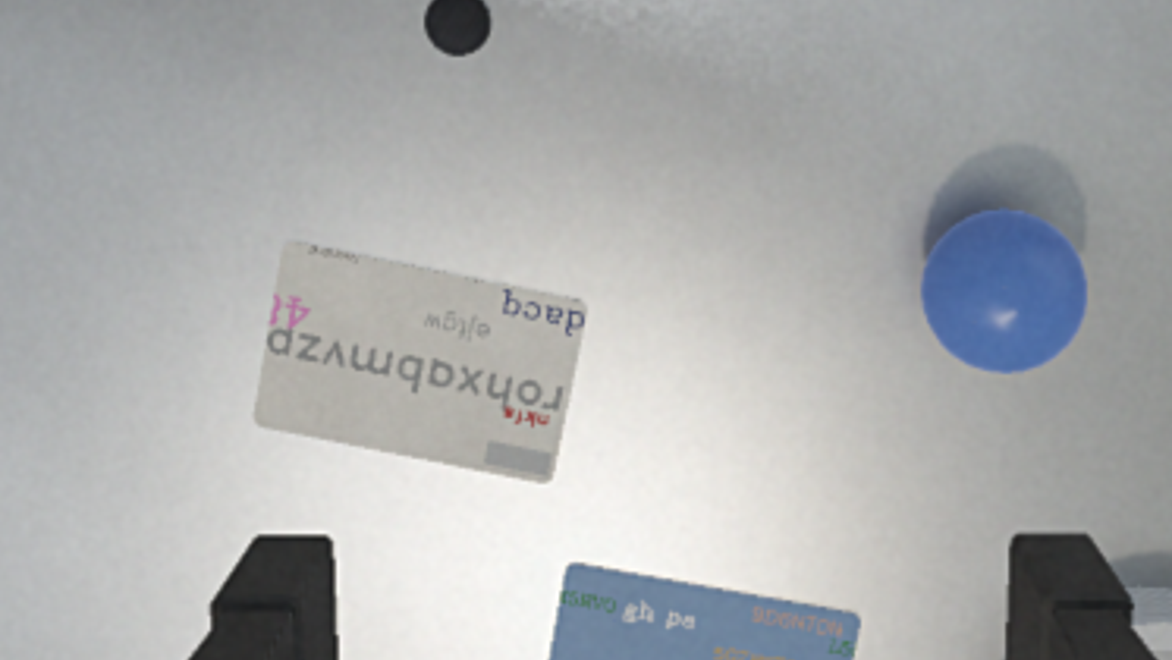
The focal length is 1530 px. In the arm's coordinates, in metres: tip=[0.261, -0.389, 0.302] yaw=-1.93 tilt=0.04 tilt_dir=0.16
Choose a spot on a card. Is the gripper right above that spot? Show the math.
Card: pixel (419, 363)
Where the gripper would land: (690, 215)
Error right in the image: about -0.075 m
Error up in the image: about -0.042 m
Image right, in the arm's axes = (cos(yaw), sin(yaw)) = (cos(-1.93), sin(-1.93)) = (-0.352, -0.936)
Image up, in the arm's axes = (-sin(yaw), cos(yaw)) = (0.936, -0.352)
Move = error right * image right + error up * image up = -0.075 * (-0.352, -0.936) + (-0.042) * (0.936, -0.352) = (-0.013, 0.085) m
Target = tip + move = (0.261, -0.389) + (-0.013, 0.085) = (0.248, -0.304) m
Distance to move = sqrt((-0.013)^2 + 0.085^2) = 0.086 m
Lined up (within 0.02 m)? 0.086 >= 0.02, so no
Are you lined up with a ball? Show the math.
Ball: pixel (1003, 290)
Where the gripper would land: (690, 215)
Error right in the image: about 0.078 m
Error up in the image: about -0.011 m
Image right, in the arm's axes = (cos(yaw), sin(yaw)) = (cos(-1.93), sin(-1.93)) = (-0.352, -0.936)
Image up, in the arm's axes = (-sin(yaw), cos(yaw)) = (0.936, -0.352)
Move = error right * image right + error up * image up = 0.078 * (-0.352, -0.936) + (-0.011) * (0.936, -0.352) = (-0.038, -0.069) m
Target = tip + move = (0.261, -0.389) + (-0.038, -0.069) = (0.223, -0.458) m
Distance to move = sqrt((-0.038)^2 + (-0.069)^2) = 0.079 m
Lined up (within 0.02 m)? 0.079 >= 0.02, so no
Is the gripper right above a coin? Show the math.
Coin: pixel (457, 23)
Where the gripper would land: (690, 215)
Error right in the image: about -0.063 m
Error up in the image: about 0.052 m
Image right, in the arm's axes = (cos(yaw), sin(yaw)) = (cos(-1.93), sin(-1.93)) = (-0.352, -0.936)
Image up, in the arm's axes = (-sin(yaw), cos(yaw)) = (0.936, -0.352)
Move = error right * image right + error up * image up = -0.063 * (-0.352, -0.936) + 0.052 * (0.936, -0.352) = (0.071, 0.041) m
Target = tip + move = (0.261, -0.389) + (0.071, 0.041) = (0.332, -0.348) m
Distance to move = sqrt(0.071^2 + 0.041^2) = 0.082 m
Lined up (within 0.02 m)? 0.082 >= 0.02, so no
